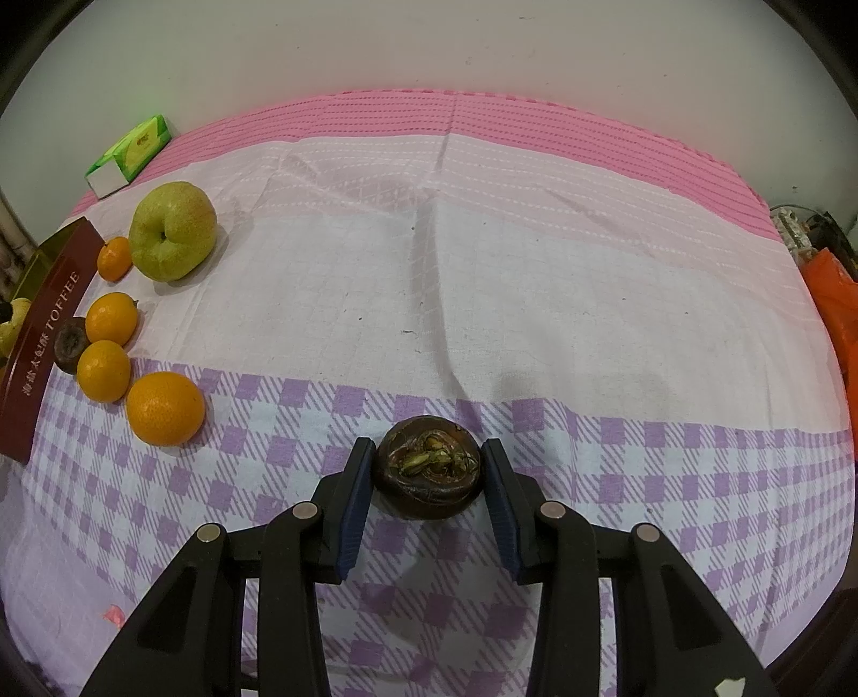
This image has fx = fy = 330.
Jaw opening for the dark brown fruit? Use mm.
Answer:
35 millimeters
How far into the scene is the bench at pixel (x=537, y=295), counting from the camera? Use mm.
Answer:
160 millimeters
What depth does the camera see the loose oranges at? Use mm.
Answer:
104 millimeters
